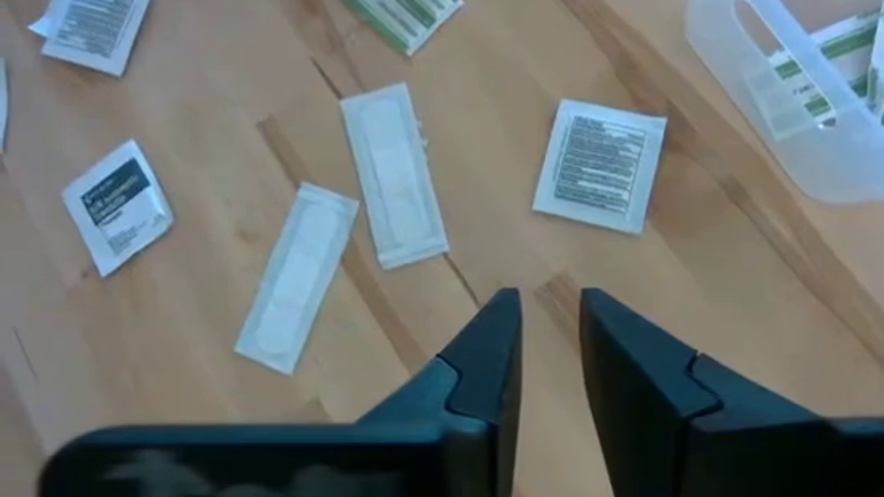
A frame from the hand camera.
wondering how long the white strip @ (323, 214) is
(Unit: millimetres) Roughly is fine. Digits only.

90

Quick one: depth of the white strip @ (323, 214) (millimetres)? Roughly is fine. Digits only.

259

